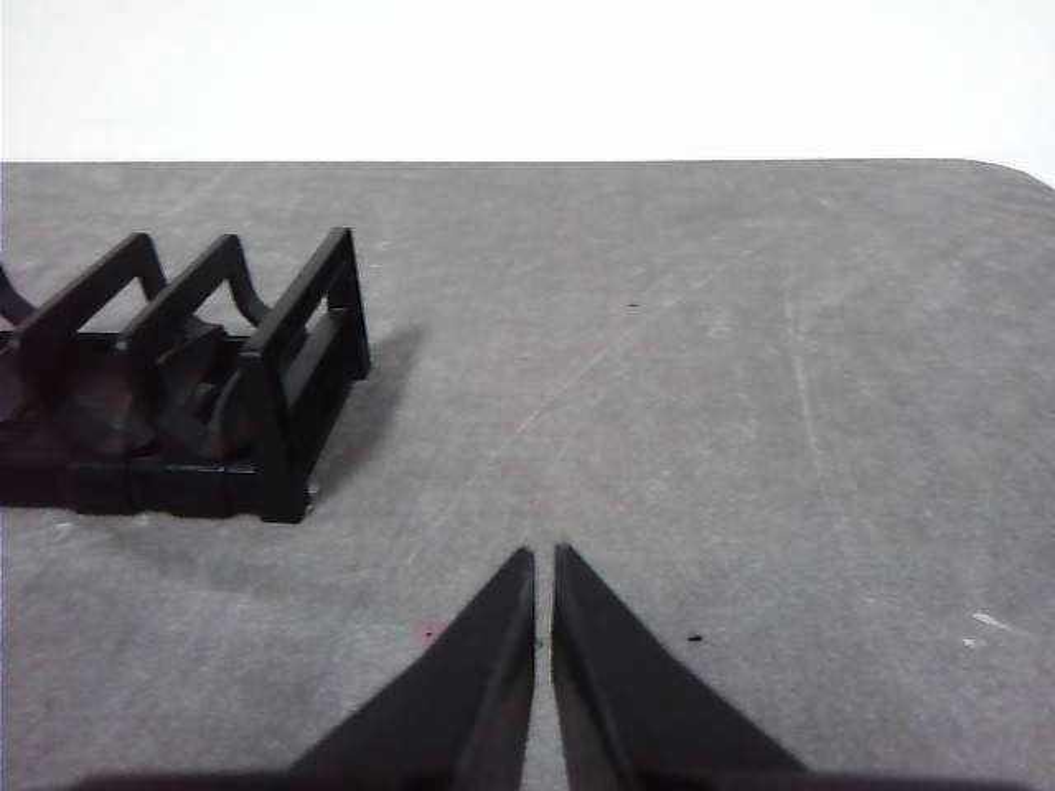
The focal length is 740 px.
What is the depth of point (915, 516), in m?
0.30
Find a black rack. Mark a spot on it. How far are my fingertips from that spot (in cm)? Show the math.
Where the fingertips would meet: at (546, 572), depth ≈ 12.3 cm
Black rack: at (177, 416), depth ≈ 28.8 cm
Forward = object depth − fingertip depth = 28.8 − 12.3 = 16.5 cm
Right of the fingertips ≈ -14.1 cm
Down from the fingertips ≈ -2.1 cm
Distance = √(forward² + right² + down²) = √(16.5² + (-14.1)² + (-2.1)²) = 21.8 cm
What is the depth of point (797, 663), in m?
0.24
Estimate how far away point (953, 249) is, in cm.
51.7
